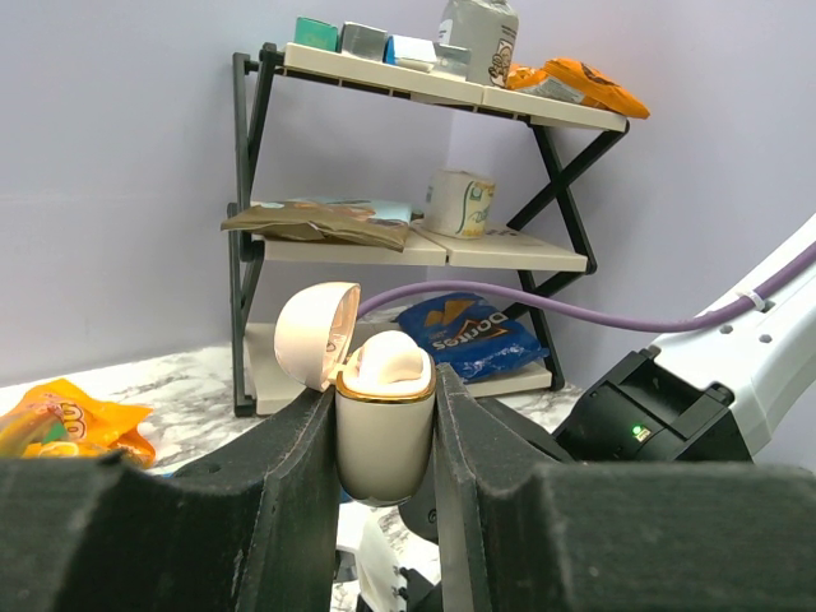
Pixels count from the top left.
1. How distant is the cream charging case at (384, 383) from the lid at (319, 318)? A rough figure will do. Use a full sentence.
Measured in 3D, the distance from the lid at (319, 318) to the cream charging case at (384, 383) is 2 cm.
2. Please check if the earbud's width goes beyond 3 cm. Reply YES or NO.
NO
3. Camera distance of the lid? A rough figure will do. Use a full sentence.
The lid has a depth from the camera of 10 cm.
